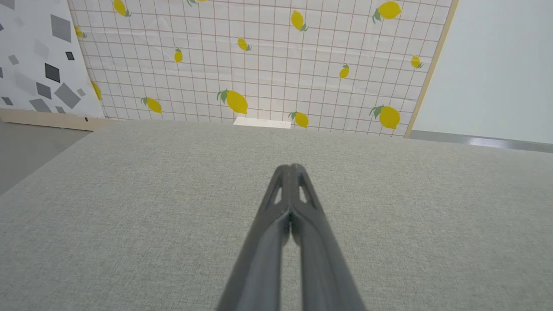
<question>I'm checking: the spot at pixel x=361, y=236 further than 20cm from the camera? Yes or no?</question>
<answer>Yes.</answer>
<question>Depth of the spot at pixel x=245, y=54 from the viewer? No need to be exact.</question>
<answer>85cm.</answer>
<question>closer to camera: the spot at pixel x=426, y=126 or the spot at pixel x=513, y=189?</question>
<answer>The spot at pixel x=513, y=189.</answer>
